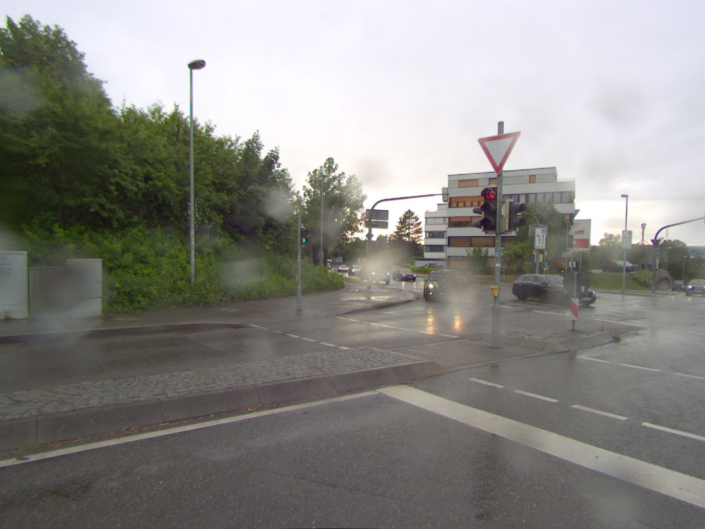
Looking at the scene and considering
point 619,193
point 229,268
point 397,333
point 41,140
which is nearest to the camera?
point 397,333

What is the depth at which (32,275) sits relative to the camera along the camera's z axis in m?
10.2

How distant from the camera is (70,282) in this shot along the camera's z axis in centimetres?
1076

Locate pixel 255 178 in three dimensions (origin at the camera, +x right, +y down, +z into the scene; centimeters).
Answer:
(-510, -431, 2252)

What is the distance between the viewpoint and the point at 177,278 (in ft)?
47.2

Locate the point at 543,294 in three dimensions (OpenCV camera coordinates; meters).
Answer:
(4.63, 0.70, 10.74)

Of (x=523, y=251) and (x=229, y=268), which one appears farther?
(x=523, y=251)

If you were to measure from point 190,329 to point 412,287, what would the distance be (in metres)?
20.2

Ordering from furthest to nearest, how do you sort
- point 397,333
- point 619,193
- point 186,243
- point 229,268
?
point 619,193
point 186,243
point 229,268
point 397,333

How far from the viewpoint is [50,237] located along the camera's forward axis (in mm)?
12997

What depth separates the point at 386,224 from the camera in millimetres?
30005

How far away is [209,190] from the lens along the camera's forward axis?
66.9 feet

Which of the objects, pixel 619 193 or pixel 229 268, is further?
pixel 619 193

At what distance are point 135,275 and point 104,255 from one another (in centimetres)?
119

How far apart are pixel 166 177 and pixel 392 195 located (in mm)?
16677

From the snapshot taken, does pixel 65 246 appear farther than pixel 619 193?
No

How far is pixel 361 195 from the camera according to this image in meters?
47.8

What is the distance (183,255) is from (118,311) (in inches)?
201

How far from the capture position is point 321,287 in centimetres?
2354

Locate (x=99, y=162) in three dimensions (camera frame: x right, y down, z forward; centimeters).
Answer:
(-841, -323, 1409)

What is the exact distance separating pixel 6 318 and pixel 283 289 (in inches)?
434

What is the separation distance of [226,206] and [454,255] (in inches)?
2252

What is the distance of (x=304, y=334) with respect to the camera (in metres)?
9.43
